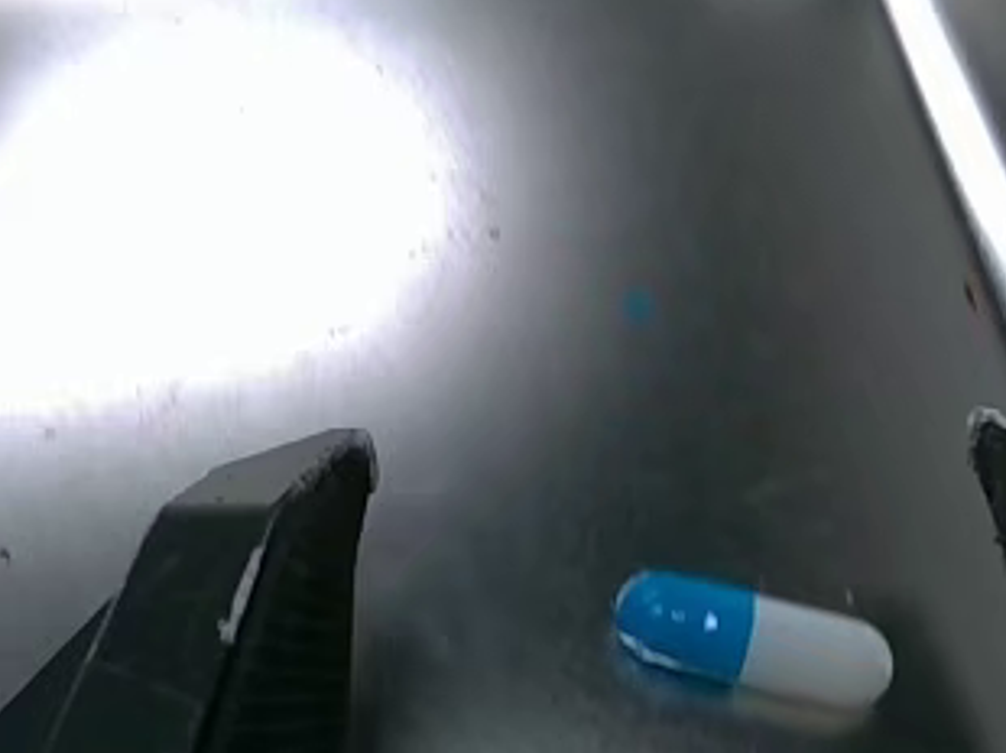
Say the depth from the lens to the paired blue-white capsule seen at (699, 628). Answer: About 10.5 cm.
